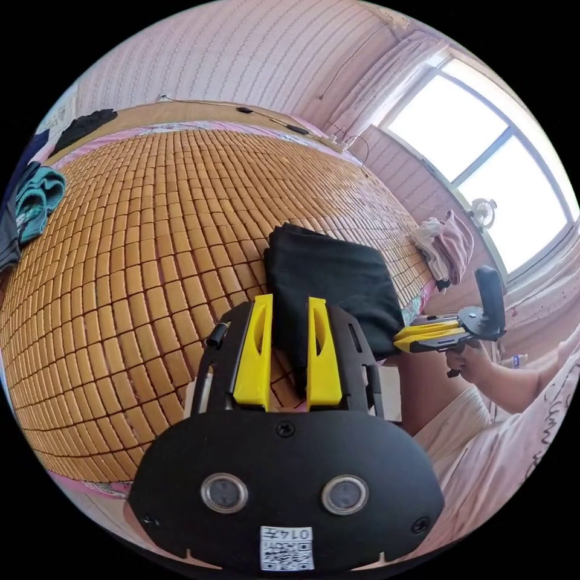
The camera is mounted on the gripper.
Which of pixel (252, 252) or pixel (246, 160) is the shorter distance from the camera?
1: pixel (252, 252) 2: pixel (246, 160)
Answer: 1
Measure how much further back pixel (426, 267) is relative to pixel (334, 354).
1: 37.4cm 2: 54.2cm 3: 25.8cm 4: 78.5cm
Answer: 2
Can you see whether pixel (182, 386) or pixel (418, 238) is farther from the camera?
1: pixel (182, 386) 2: pixel (418, 238)
Answer: 2
Measure the straight-line distance from pixel (417, 403) to pixel (334, 354).
1: 67.4cm 2: 109.7cm 3: 41.4cm 4: 25.4cm
Answer: 3
How far does pixel (417, 403) lie from the point of view of this shot?
1: 62.6cm 2: 29.0cm
Answer: 2
Can you measure pixel (252, 252) to pixel (246, 160)?
1: 56.2cm 2: 23.1cm 3: 36.1cm
Answer: 3
